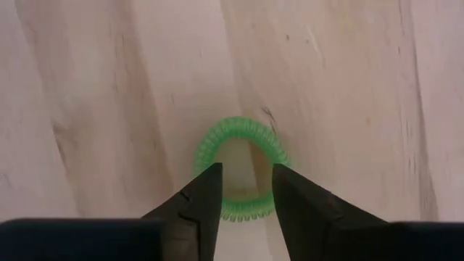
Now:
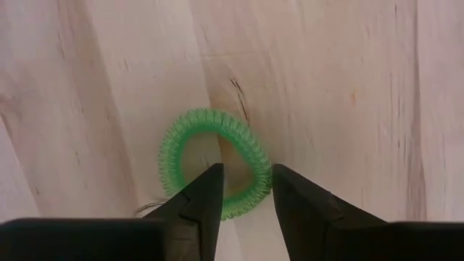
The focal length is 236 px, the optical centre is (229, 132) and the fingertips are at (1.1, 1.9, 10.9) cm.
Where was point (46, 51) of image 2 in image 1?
[102, 88]
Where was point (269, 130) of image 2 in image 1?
[296, 149]
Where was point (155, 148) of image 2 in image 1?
[192, 159]
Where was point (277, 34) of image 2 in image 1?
[302, 72]
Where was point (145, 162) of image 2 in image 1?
[185, 176]
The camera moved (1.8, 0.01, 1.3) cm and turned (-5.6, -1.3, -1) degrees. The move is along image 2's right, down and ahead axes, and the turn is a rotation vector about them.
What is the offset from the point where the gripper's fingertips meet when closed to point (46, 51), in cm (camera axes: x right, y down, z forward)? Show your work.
In image 1: (102, 88)
Lens distortion: small
With the camera's turn undone = (102, 88) rotated by (5.6, 1.3, 1) degrees = (107, 62)
Shift in x = 107 - 46 = 61 px
Pixels from centre = 107 - 229 = -122 px
Depth = (focal length × move right - pixels from centre × move ahead) / shift = (236 × 1.8 - (-122) × 1.3) / 61 = (424.8 - (-158.6)) / 61 = 583.4 / 61 = 9.6 cm
Right of the camera = (x - centre x) × depth / focal length = (46 - 229) × 9.6 / 236 = -7.4 cm
Down from the camera = (y - centre y) × depth / focal length = (51 - 132) × 9.6 / 236 = -3.3 cm
Offset = (right, down, depth) - fingertips = (-7.4, -3.3, 9.6) - (1.1, 1.9, 10.9) = (-8.5, -5.2, -1.3) cm
If I closed now, would that point be between the fingertips? no
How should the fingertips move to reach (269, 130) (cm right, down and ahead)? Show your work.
In image 1: (296, 149)
Lens distortion: small
With the camera's turn undone = (296, 149) rotated by (5.6, 1.3, 1) degrees = (302, 127)
Shift in x = 302 - 269 = 33 px
Pixels from centre = 302 - 229 = 73 px
Depth = (focal length × move right - pixels from centre × move ahead) / shift = (236 × 1.8 - 73 × 1.3) / 33 = (424.8 - 94.9) / 33 = 329.9 / 33 = 10.0 cm
Right of the camera = (x - centre x) × depth / focal length = (269 - 229) × 10.0 / 236 = 1.7 cm
Down from the camera = (y - centre y) × depth / focal length = (130 - 132) × 10.0 / 236 = -0.1 cm
Offset = (right, down, depth) - fingertips = (1.7, -0.1, 10.0) - (1.1, 1.9, 10.9) = (0.6, -2.0, -0.9) cm
If I closed now, would that point be between the fingertips? no
